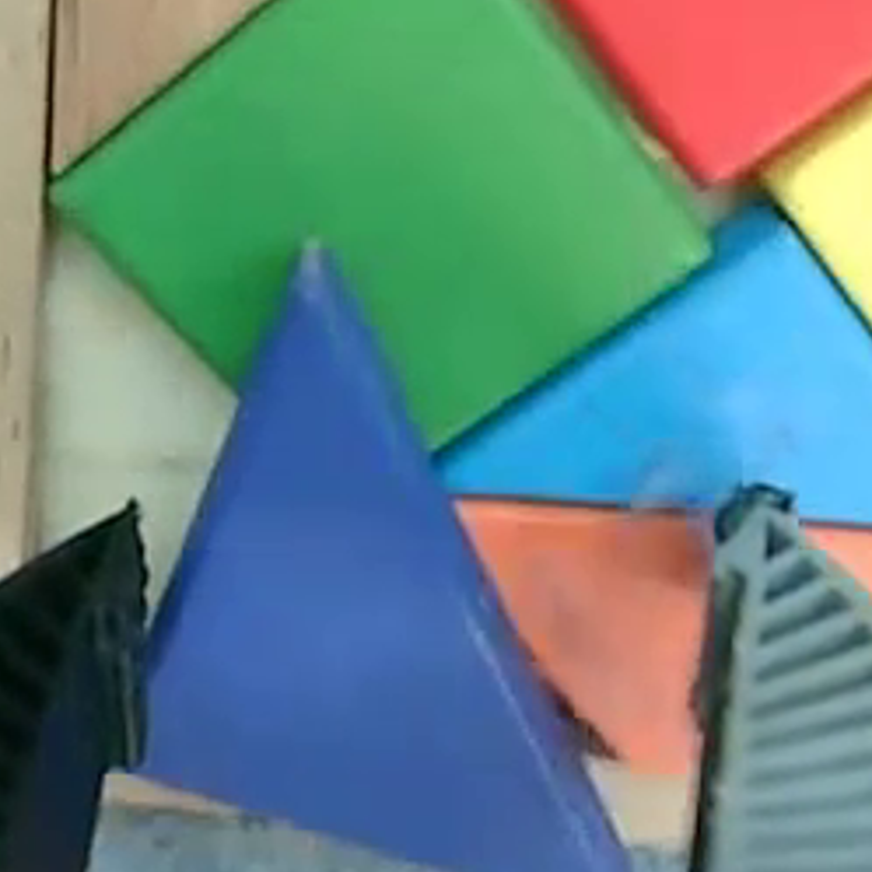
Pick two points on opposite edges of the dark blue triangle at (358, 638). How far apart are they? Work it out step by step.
True size ≈ 2.9 cm
Opposite edges: (150, 742), (485, 575)
Apparent size = √((485 − 150)² + (742 − 575)²) = 374 px
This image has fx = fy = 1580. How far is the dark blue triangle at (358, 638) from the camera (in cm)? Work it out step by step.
Distance = focal length × true size / apparent size = 1580 × 2.9 / 374 = 12.3 cm
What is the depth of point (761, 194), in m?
0.117
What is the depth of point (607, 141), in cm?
11.1
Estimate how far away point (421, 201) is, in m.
0.113
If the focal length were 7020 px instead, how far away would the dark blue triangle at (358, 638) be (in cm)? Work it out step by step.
Distance = focal length × true size / apparent size = 7020 × 2.9 / 374 = 54.4 cm
